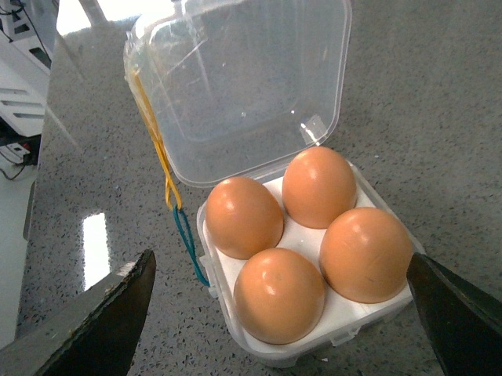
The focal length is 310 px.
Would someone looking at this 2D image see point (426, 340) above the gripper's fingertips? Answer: no
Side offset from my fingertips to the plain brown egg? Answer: 0.004 m to the right
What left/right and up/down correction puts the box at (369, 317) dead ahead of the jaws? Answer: 0.046 m to the right; 0.051 m down
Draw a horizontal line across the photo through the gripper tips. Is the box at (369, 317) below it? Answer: yes
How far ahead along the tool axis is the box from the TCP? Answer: 0.018 m
